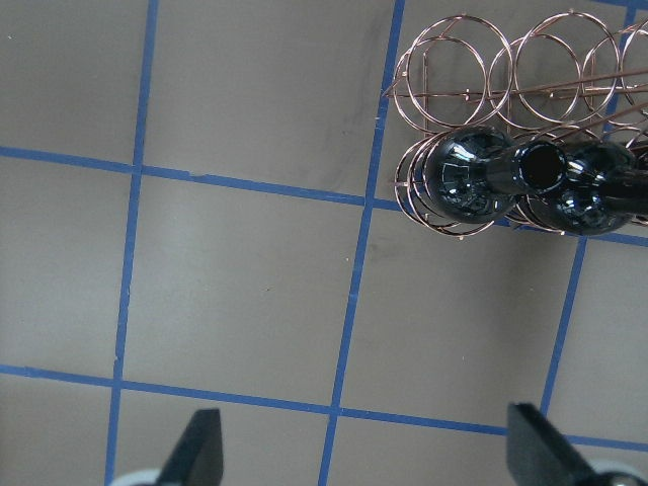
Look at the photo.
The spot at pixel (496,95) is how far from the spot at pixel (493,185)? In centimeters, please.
21.3cm
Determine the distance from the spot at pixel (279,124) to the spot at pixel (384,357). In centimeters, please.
27.8cm
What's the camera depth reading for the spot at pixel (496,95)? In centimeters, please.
46.3cm
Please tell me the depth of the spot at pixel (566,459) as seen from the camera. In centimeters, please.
11.1cm
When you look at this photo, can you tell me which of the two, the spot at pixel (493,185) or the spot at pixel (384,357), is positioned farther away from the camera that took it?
the spot at pixel (384,357)
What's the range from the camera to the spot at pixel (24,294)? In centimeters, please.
50.4cm
